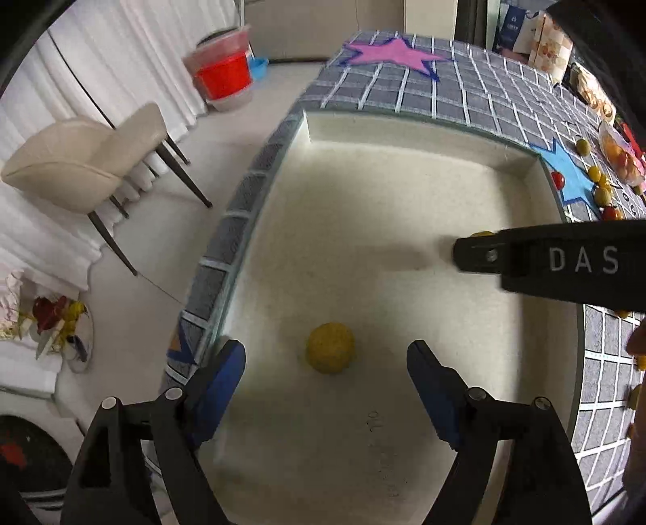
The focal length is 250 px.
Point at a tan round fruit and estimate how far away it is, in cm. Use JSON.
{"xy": [330, 343], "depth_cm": 11.5}
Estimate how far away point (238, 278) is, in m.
0.129
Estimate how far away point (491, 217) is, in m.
0.155
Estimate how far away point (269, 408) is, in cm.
12.8
